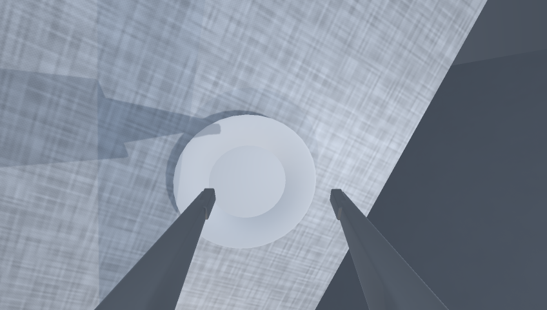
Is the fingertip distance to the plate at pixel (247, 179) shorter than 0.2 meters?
Yes
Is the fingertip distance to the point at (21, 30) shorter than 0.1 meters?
No
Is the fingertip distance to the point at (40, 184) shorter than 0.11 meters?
No
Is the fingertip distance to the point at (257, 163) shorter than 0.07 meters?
No
